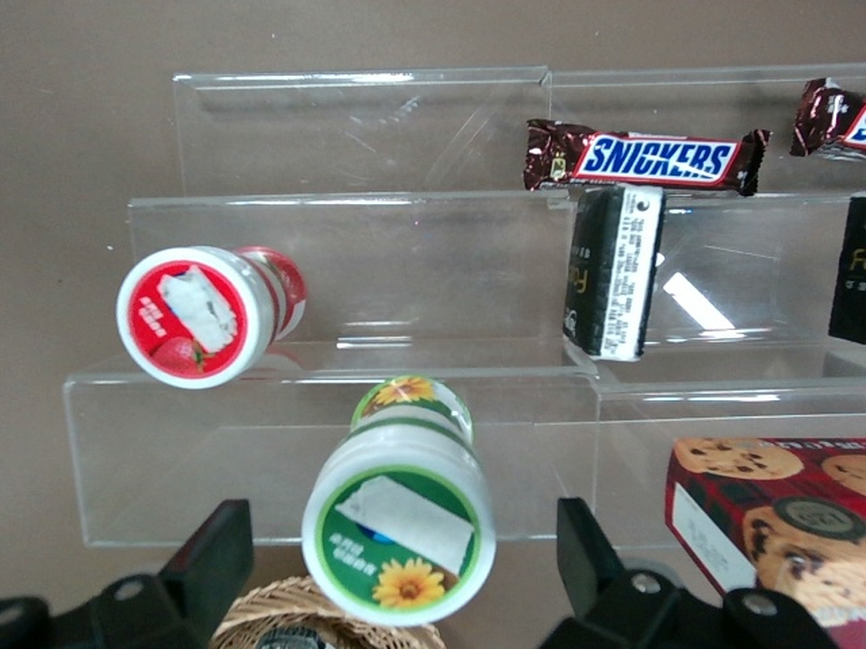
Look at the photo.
### Tell the distance of the fingers tips to the green gum at x=402, y=519. Answer in mm. Tell me briefly.
14 mm away.

